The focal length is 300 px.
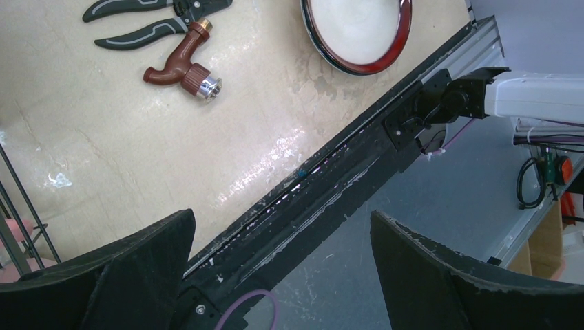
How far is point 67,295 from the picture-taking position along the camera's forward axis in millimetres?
65

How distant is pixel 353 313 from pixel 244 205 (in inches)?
12.34

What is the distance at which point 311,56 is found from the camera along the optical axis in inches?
18.55

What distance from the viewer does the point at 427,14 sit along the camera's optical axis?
576 millimetres

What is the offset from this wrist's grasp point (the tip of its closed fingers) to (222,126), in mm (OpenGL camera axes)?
(-97, 80, -271)

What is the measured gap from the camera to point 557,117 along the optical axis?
1.240ft

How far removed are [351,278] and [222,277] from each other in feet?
0.803

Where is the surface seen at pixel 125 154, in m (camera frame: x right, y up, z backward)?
(-0.212, 0.015, -0.368)

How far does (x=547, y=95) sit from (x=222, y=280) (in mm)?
510

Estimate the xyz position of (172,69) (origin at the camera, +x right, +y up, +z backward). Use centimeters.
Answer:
(-15.1, 11.8, -36.0)

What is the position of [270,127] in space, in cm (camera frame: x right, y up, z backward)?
(-3.9, 5.9, -45.3)

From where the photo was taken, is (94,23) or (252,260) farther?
(252,260)

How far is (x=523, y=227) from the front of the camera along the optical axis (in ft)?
2.669

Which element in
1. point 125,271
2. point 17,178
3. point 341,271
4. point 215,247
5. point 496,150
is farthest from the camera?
point 496,150

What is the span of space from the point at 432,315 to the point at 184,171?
0.375 metres

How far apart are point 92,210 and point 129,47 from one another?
20.1 cm

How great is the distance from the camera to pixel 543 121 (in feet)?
2.341

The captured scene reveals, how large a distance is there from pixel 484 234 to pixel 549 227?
0.857m

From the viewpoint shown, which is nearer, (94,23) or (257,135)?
(94,23)

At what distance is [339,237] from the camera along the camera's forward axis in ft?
1.733

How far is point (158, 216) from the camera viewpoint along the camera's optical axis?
39.4 cm

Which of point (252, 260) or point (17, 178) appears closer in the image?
point (17, 178)

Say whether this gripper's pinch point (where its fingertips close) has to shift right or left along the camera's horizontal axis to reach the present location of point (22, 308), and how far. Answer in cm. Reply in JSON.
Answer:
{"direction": "left", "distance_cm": 4.4}

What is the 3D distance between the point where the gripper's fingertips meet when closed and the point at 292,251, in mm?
357

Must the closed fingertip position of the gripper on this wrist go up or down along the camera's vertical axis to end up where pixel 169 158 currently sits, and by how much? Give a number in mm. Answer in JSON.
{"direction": "up", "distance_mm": 35}

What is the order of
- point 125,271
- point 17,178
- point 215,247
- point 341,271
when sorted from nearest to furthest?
point 125,271 < point 17,178 < point 215,247 < point 341,271

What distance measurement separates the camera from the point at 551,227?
1.289 meters
